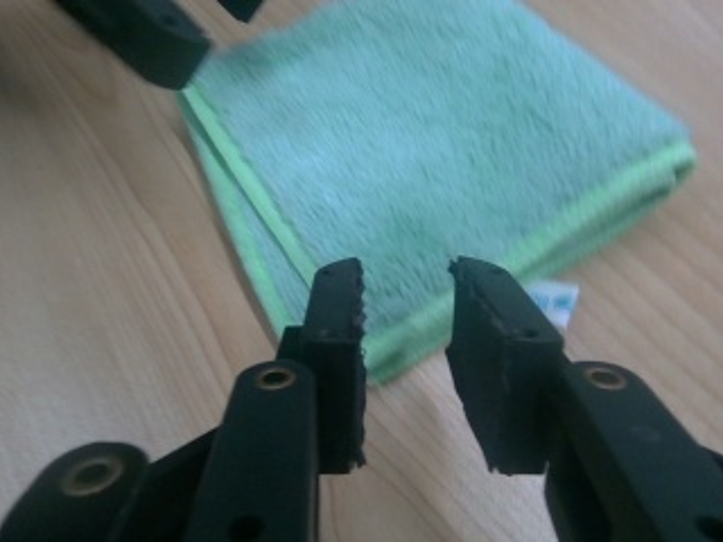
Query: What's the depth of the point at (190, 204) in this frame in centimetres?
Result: Roughly 17.4 cm from the viewpoint.
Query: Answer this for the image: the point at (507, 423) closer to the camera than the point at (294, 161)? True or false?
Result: True.
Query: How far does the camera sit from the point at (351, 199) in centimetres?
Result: I'd say 15.2 cm.
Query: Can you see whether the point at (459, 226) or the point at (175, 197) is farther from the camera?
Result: It would be the point at (175, 197).
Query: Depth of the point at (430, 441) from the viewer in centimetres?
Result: I'd say 13.2 cm.
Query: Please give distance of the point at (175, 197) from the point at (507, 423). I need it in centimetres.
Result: The distance is about 14.4 cm.
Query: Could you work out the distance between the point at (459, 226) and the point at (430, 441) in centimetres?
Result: Roughly 6.1 cm.
